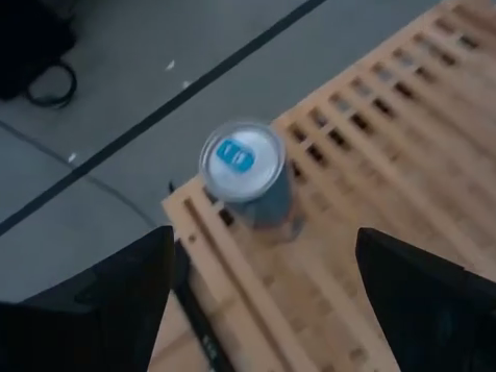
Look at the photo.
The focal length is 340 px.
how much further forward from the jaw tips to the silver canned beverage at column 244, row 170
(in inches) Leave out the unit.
3.6

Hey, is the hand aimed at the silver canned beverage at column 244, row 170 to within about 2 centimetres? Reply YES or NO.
YES

